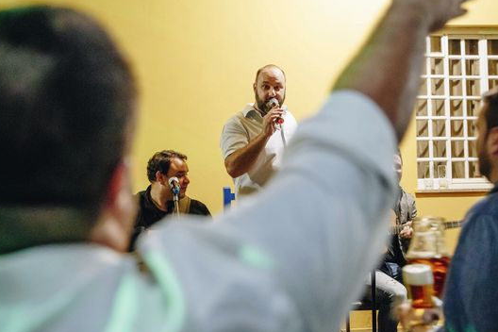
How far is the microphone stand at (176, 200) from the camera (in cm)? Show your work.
Endpoints: (175, 186), (176, 214)
True span ≈ 18.1 cm
Span in the image = √((176 - 175)² + (214 - 186)²) = 28 px
Focal length ≈ 630 px
Distance from the camera = focal length × true span / span in the image = 630 × 18.1 / 28 = 407.2 cm
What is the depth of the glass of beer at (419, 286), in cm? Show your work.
Endpoints: (416, 263), (420, 309)
True span ≈ 11.9 cm
Span in the image = √((420 - 416)² + (309 - 263)²) = 46 px
Distance from the camera = focal length × true span / span in the image = 630 × 11.9 / 46 = 163.0 cm
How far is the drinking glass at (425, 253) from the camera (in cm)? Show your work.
Endpoints: (418, 218), (440, 298)
True span ≈ 23.6 cm
Span in the image = √((440 - 418)² + (298 - 218)²) = 83 px
Distance from the camera = focal length × true span / span in the image = 630 × 23.6 / 83 = 179.1 cm
